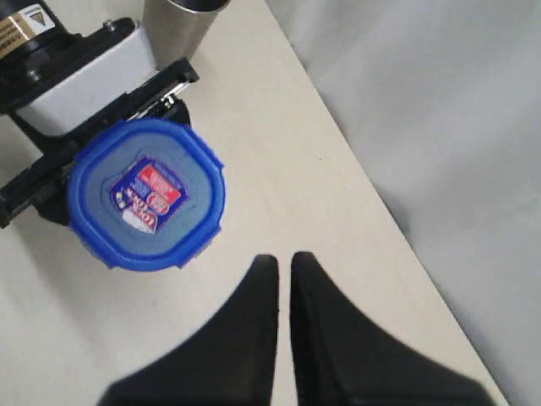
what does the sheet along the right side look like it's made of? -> grey fabric
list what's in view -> blue round lid or container with a label, black and white device, metal cylinder, dark labelled item, pale tabletop, grey cloth, black gripper fingers
Which would the camera see as farther away: the spot at pixel (483, 148) or the spot at pixel (401, 147)? -> the spot at pixel (401, 147)
How much farther from the camera is the spot at pixel (239, 258) than the spot at pixel (484, 57)? Spell it out. -> six centimetres
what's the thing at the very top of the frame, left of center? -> It's a shiny metal cylinder, maybe a cup or can, cut off by the top edge.
Farther one, the spot at pixel (421, 147) or the red-and-white sticker at (151, 196)? -> the spot at pixel (421, 147)
